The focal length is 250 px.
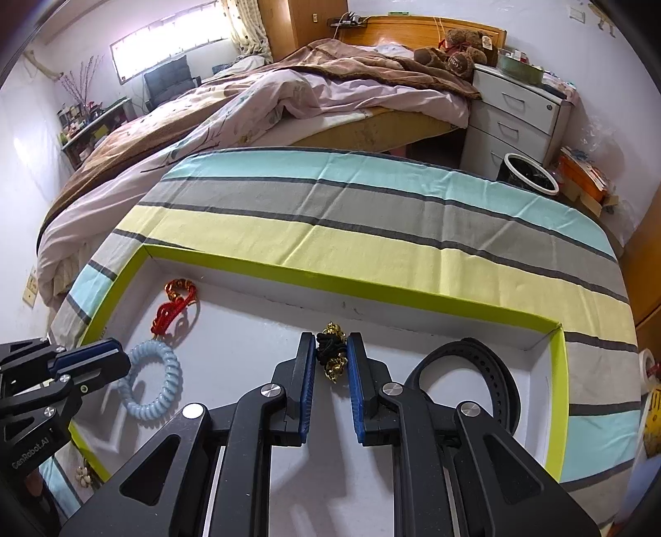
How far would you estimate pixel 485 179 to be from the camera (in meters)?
0.206

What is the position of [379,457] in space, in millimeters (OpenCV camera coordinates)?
(24, 85, 96)

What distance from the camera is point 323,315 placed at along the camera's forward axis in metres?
0.141

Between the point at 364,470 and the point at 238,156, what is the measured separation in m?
0.329

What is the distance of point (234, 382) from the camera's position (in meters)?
0.124

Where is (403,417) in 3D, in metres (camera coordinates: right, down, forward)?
(0.023, 0.042, 0.066)

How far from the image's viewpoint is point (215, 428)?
6.4 centimetres

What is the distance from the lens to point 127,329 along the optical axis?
0.481 ft

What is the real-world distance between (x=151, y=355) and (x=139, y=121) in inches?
73.15

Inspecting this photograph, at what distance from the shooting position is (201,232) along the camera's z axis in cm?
20.5

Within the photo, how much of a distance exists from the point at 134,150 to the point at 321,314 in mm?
769

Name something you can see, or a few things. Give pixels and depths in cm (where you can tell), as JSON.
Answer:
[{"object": "table", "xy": [371, 223], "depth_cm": 18.7}, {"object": "bin", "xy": [528, 173], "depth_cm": 69.4}, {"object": "red beaded cord bracelet", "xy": [175, 305]}, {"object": "black band", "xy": [492, 363]}, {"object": "light blue spiral bracelet", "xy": [150, 380]}]

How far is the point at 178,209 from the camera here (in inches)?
9.16

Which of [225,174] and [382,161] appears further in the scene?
[225,174]

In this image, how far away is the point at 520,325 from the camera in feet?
0.331

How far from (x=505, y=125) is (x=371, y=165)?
0.977 meters

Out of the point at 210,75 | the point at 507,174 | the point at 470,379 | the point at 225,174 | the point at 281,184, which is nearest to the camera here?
the point at 470,379

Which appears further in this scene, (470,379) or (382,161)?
(382,161)
